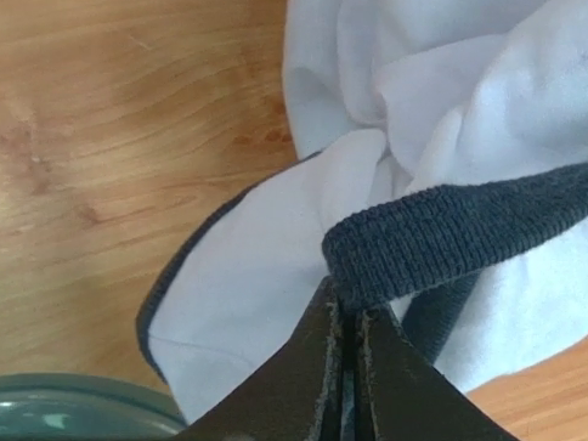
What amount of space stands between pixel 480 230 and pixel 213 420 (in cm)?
6.2

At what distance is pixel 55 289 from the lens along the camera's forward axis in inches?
11.32

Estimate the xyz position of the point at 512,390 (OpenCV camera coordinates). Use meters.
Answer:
(0.095, 0.074, 0.338)

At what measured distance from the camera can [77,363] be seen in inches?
11.57

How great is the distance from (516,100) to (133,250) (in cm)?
17.3

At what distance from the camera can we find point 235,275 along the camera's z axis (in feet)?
0.53

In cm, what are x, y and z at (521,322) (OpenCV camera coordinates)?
(5.0, 2.2, 17.1)

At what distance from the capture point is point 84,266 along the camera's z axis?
288mm

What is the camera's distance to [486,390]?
1.097ft

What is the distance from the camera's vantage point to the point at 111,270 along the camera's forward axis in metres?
0.29

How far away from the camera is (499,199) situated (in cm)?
13.1

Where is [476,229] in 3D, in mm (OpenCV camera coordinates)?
(30, 1, 129)

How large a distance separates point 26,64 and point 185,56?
0.174ft

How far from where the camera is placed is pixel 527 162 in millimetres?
160

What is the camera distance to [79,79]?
0.28m

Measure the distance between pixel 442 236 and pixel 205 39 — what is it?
178 mm

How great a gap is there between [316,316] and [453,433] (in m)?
0.04
